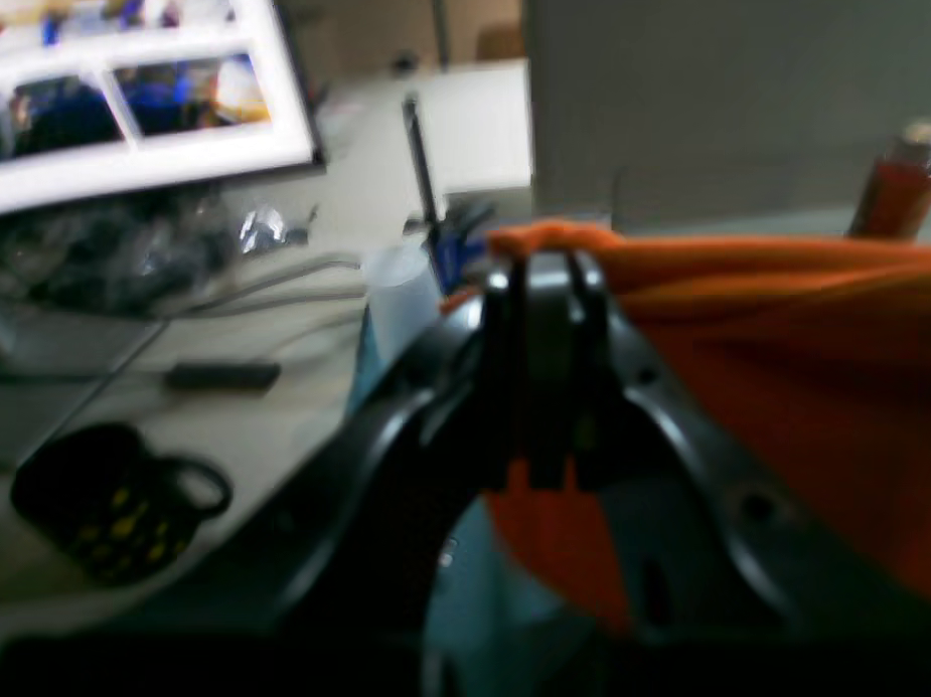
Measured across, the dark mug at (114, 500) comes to 9 centimeters.
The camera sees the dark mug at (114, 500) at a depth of 37 centimeters.
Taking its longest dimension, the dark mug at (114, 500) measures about 13 centimeters.
